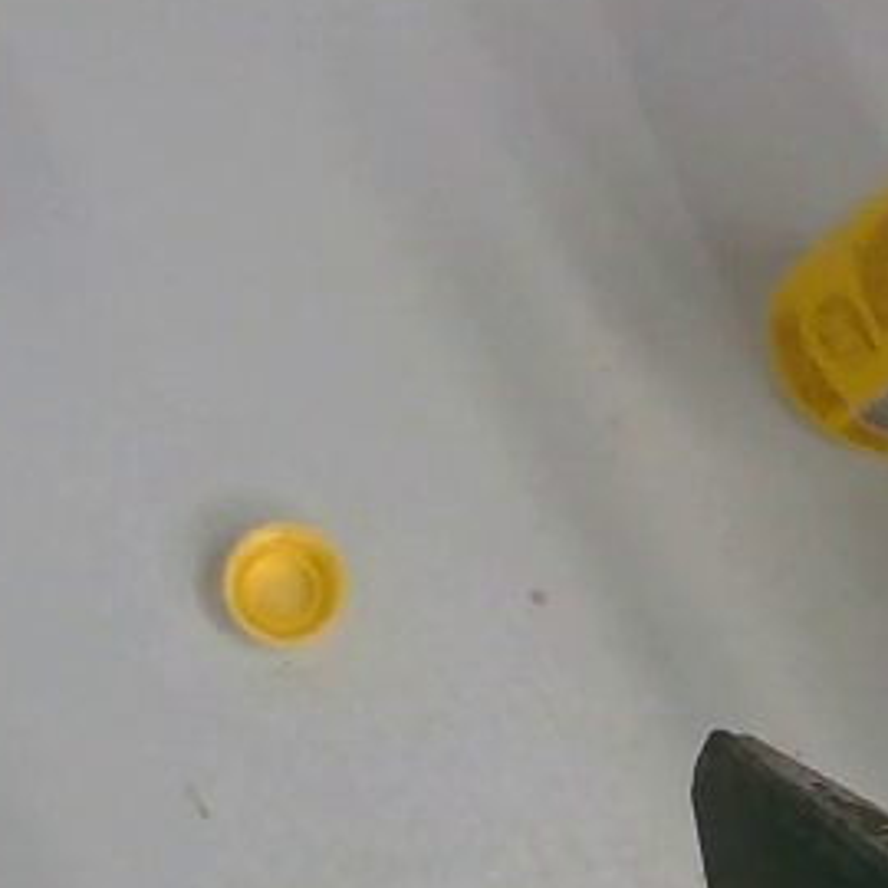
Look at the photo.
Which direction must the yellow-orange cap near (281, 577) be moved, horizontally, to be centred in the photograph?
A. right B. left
A.

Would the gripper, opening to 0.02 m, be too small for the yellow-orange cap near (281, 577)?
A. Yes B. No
A.

